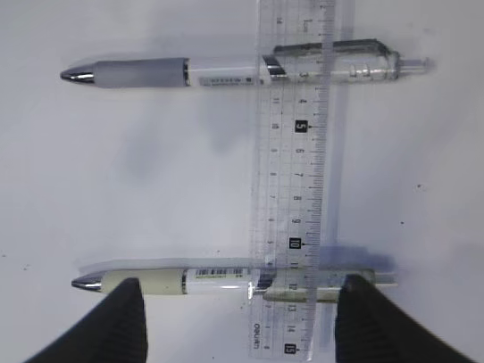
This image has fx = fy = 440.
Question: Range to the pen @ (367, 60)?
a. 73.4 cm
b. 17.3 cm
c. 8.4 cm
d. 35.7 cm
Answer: b

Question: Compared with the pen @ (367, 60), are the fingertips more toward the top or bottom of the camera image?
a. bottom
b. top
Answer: a

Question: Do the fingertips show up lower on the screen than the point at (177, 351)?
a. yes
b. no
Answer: b

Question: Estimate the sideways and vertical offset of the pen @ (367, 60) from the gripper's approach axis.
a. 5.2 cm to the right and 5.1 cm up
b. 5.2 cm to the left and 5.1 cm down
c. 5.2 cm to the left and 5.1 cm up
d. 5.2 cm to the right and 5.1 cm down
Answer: a

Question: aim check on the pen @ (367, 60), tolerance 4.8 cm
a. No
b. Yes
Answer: a

